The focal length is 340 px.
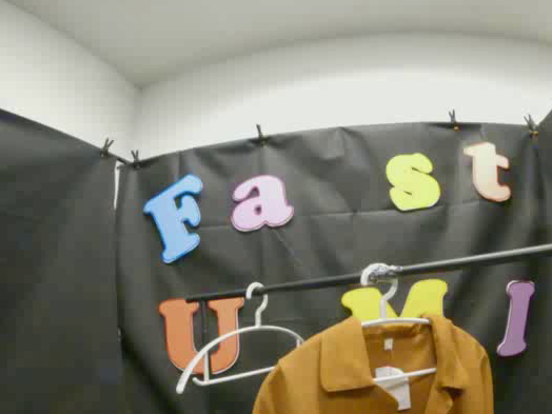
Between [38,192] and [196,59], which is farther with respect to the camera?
[196,59]

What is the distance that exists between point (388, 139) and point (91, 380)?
4.420 feet

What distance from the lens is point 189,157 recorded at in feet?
4.328

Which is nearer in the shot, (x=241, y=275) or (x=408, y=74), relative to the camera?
(x=241, y=275)

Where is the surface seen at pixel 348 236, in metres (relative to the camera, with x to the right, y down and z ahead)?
(0.224, 0.099, 1.043)

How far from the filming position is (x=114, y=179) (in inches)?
49.36

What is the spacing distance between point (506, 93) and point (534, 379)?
5.197 feet

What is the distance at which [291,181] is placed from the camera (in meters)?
1.183

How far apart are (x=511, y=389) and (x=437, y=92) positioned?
5.079ft

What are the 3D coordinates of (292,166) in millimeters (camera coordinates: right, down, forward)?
(57, -164, 1212)

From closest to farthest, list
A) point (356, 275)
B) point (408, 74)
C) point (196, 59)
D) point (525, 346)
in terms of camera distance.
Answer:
point (356, 275) < point (525, 346) < point (408, 74) < point (196, 59)

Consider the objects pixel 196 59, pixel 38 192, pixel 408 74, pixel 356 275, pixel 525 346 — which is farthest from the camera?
pixel 196 59

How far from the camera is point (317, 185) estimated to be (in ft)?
3.780

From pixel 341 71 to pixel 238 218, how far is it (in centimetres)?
125.0

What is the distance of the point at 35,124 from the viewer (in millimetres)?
977

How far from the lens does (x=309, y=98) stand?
176.1 cm

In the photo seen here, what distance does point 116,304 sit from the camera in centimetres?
102.5

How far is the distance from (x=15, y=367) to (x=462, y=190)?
4.850ft

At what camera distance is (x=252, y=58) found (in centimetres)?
209.4

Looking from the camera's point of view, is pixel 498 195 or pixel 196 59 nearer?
pixel 498 195

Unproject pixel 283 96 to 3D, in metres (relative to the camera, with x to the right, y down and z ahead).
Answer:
(0.043, -0.713, 1.825)

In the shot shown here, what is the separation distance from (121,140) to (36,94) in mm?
701

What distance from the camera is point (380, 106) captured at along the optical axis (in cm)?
159.9
